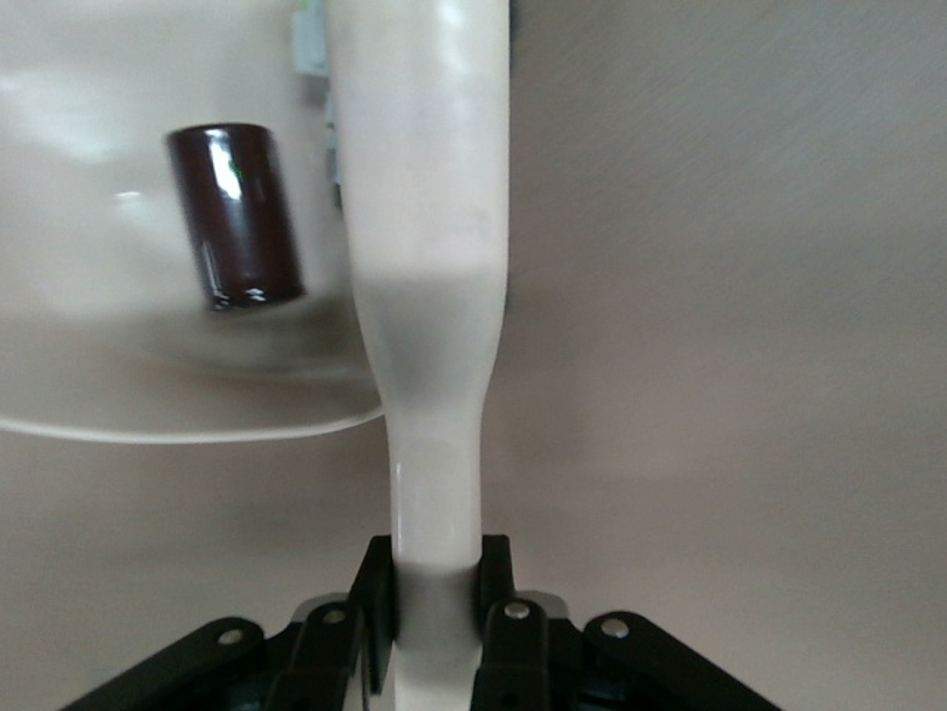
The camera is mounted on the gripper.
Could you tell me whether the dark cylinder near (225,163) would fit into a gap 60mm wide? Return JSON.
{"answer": true}
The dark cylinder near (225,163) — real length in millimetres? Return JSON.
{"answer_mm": 54}
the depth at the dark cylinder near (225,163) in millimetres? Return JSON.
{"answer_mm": 167}
